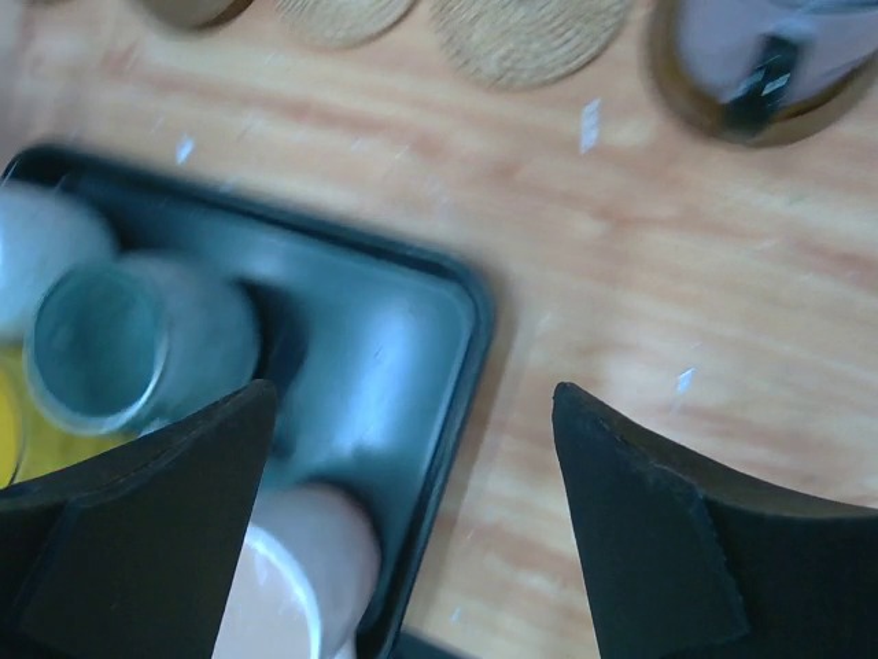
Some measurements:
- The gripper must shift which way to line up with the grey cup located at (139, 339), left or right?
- Left
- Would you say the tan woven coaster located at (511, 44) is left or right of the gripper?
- Right
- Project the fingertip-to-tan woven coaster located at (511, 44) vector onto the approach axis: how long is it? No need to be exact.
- About 0.22 meters
